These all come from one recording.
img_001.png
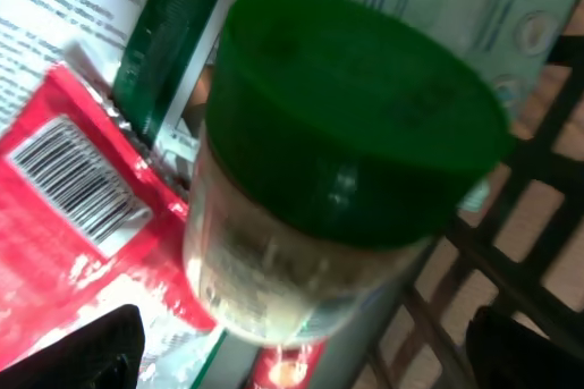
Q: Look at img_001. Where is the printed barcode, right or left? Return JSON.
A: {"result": "left"}
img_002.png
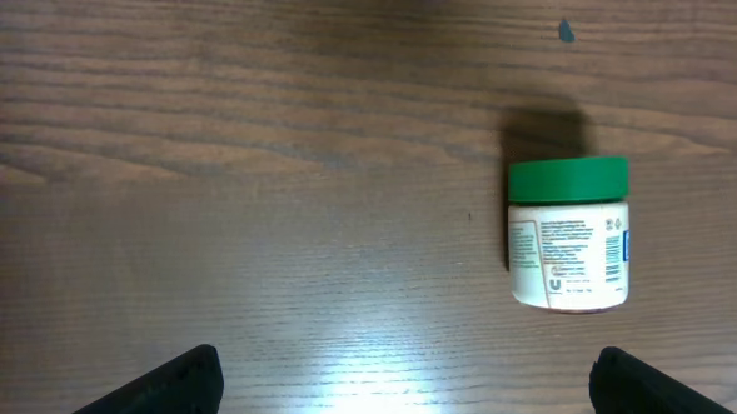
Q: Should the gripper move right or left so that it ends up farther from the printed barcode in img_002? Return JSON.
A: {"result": "left"}
